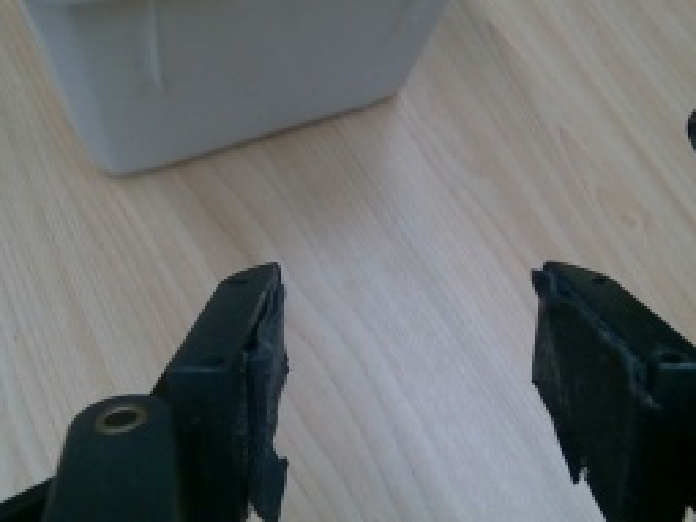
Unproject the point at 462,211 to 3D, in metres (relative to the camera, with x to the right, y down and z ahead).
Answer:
(0.056, -0.024, 0.290)

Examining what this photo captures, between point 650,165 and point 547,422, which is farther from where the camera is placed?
point 650,165

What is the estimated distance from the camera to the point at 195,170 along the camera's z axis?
26.7 centimetres

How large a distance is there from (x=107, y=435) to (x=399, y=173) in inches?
9.45

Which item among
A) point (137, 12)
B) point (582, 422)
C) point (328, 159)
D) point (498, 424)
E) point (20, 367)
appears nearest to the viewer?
point (582, 422)

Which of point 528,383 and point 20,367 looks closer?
point 20,367

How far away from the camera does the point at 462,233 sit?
11.25 inches

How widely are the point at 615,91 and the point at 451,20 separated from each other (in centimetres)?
10.4

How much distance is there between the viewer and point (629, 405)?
71 millimetres

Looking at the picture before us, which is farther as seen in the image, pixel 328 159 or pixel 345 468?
pixel 328 159

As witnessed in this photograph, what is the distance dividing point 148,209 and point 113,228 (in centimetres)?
1.7

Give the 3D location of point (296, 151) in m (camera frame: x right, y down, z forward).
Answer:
(-0.024, -0.052, 0.282)

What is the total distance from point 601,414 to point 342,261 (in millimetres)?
194

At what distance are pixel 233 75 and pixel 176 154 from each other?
1.95 inches

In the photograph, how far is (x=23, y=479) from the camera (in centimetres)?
21.0

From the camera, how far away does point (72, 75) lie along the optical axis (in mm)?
189

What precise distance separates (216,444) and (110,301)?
186 millimetres

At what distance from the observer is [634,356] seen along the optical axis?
0.234 ft

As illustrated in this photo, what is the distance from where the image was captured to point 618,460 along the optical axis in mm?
74

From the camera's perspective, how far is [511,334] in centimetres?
27.2

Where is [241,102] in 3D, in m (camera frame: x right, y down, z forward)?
(-0.043, -0.064, 0.241)

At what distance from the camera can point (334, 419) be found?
9.47 inches

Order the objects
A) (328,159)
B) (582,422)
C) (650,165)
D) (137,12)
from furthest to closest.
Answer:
(650,165) > (328,159) > (137,12) > (582,422)
